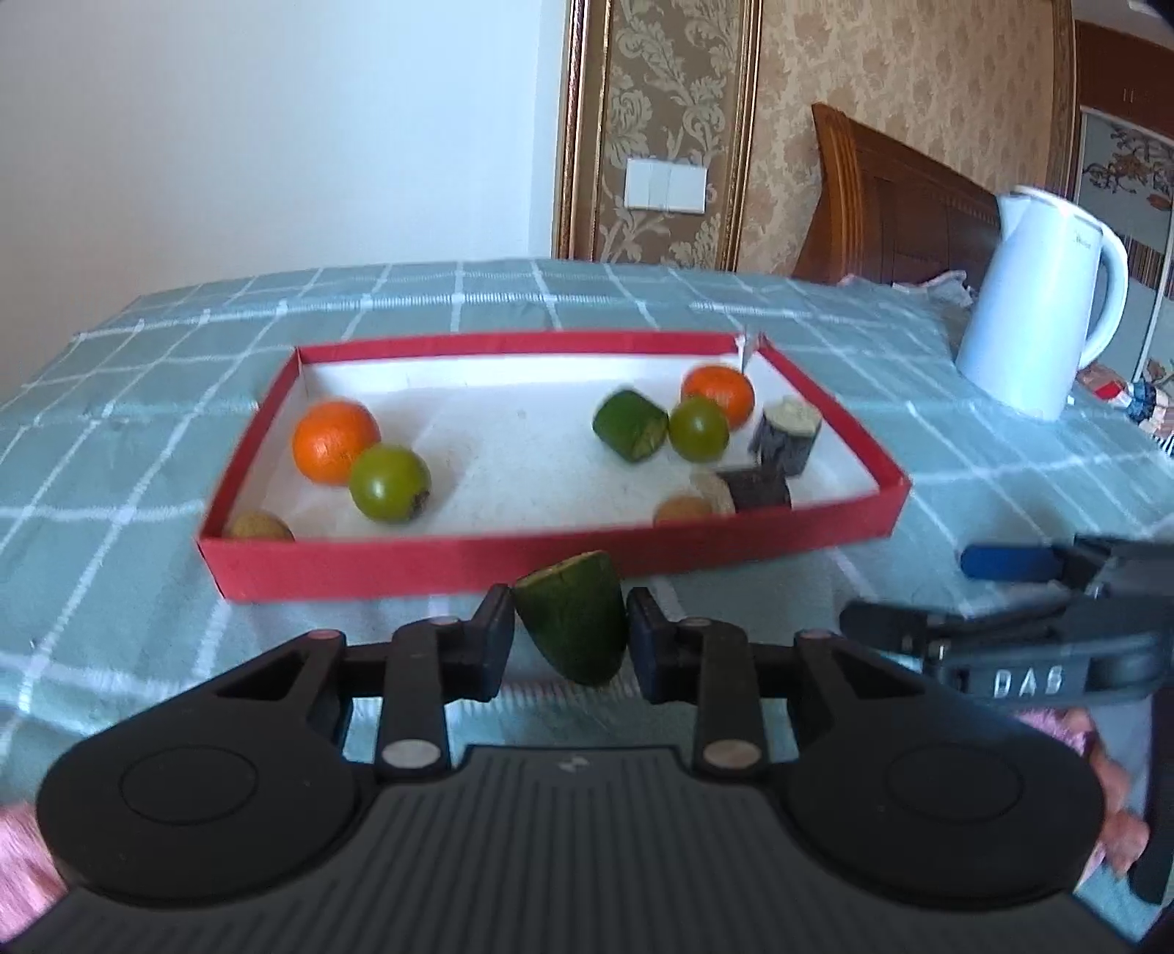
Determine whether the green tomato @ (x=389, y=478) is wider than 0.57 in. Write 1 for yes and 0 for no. 1
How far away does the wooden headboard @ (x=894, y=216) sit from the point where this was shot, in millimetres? 1091 mm
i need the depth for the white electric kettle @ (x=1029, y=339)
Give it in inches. 15.6 in
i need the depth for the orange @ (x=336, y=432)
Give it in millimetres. 230 mm
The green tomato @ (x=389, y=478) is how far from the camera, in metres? 0.214 m
